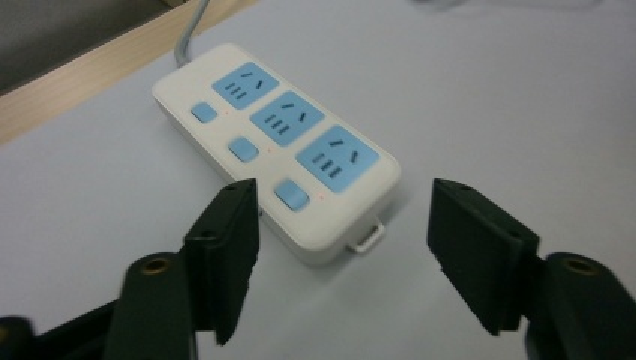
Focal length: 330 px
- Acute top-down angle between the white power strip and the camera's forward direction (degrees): 40
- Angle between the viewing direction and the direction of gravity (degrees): 33
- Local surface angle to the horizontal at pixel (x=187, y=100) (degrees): 3
